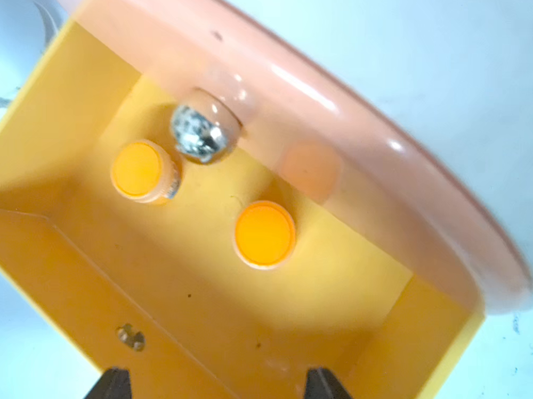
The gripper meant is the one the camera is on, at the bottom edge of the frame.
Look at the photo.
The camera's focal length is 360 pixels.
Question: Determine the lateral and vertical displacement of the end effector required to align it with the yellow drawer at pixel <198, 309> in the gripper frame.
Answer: 0.4 inches to the left and 2.9 inches down

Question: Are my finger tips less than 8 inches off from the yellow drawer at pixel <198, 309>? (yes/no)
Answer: yes

